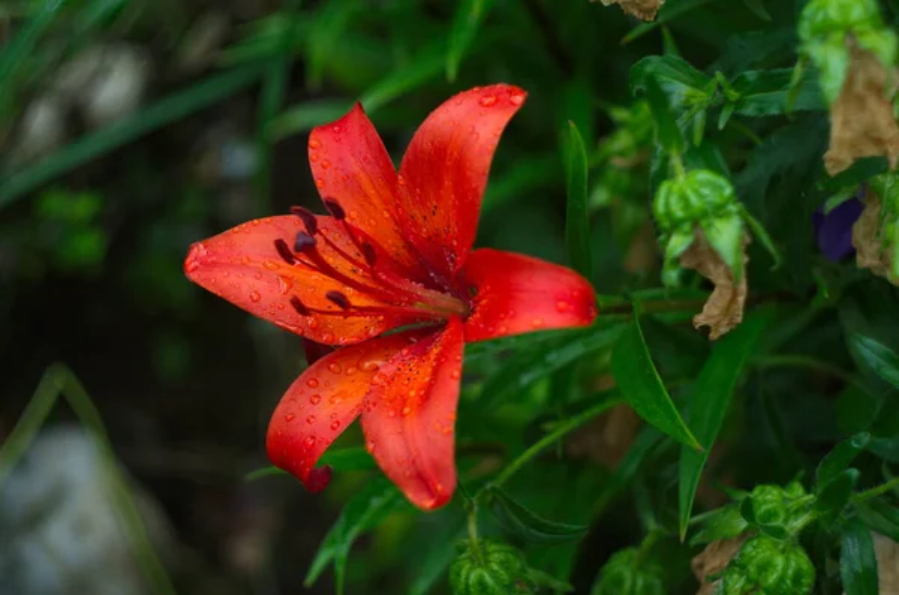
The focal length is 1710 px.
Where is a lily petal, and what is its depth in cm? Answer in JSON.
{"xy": [283, 282], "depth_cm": 50.4}
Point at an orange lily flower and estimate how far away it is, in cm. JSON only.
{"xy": [388, 291], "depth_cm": 49.9}
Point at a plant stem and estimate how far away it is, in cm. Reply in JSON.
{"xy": [553, 439], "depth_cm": 55.1}
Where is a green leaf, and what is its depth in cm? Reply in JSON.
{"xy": [715, 405], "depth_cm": 51.9}
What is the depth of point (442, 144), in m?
0.478
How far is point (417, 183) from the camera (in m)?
0.491
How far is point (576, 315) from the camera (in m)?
0.451
